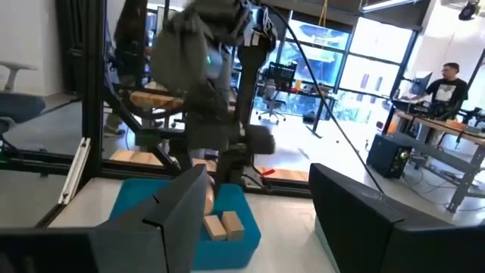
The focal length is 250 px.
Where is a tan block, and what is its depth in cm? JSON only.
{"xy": [231, 222], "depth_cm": 49.8}
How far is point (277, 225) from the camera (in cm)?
56.6
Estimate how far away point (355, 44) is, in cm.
450.5
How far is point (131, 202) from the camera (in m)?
0.512
